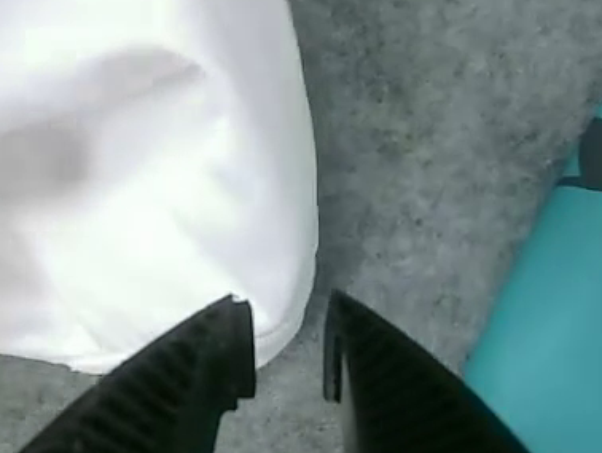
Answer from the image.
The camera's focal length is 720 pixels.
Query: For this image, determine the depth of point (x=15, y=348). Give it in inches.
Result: 8.1
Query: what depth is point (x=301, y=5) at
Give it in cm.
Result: 19.9
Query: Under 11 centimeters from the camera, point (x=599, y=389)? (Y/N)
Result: N
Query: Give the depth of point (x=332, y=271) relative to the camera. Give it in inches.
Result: 8.7
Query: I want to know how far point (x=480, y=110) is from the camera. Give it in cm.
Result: 21.2
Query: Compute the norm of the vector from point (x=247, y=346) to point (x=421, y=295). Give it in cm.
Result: 10.7
